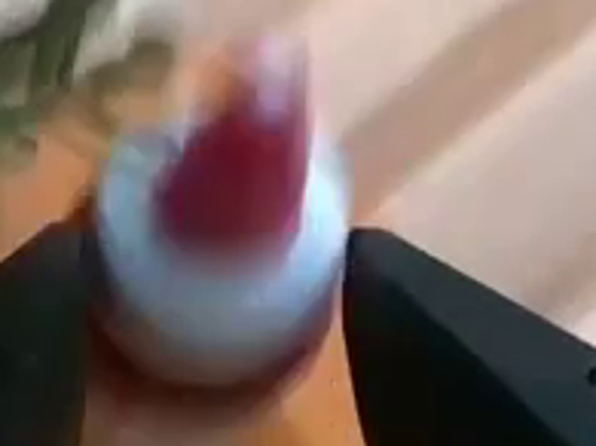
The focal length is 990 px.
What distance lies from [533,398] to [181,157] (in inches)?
1.53

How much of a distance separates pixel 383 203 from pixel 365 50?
0.118 feet

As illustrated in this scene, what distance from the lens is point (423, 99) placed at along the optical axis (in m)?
0.23

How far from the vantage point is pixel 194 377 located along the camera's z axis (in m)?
0.11

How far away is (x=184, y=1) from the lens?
0.23 meters

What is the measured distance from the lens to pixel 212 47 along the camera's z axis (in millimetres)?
222

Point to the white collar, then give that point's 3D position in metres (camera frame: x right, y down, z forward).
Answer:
(209, 310), at (-0.009, 0.009, 0.100)

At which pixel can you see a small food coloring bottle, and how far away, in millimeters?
(209, 236), 97 millimeters

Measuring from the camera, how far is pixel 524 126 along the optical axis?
228 mm

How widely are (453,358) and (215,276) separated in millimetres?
26

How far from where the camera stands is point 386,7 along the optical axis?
233 millimetres

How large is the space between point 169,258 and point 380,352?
0.02 metres

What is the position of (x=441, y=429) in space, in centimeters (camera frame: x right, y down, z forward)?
(1.1, 1.7, 8.6)

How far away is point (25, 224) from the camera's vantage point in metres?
0.20

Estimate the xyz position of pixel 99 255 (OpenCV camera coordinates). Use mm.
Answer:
(-21, 3, 102)

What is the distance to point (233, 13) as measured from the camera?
22.6 cm
